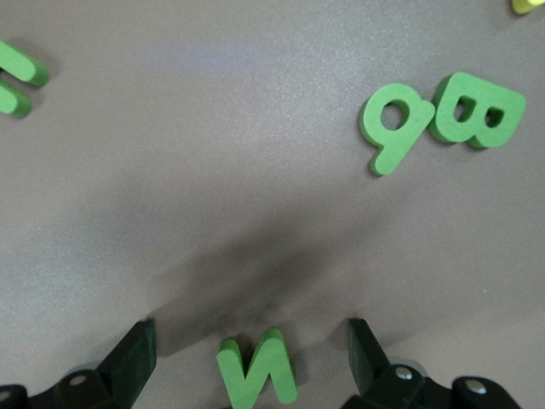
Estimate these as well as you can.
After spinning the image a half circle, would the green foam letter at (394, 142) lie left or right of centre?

left

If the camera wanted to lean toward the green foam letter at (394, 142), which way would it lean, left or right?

right

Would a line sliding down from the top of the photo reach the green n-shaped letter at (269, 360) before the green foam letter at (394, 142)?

no

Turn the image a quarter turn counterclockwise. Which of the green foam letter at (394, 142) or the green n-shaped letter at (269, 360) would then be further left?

the green foam letter

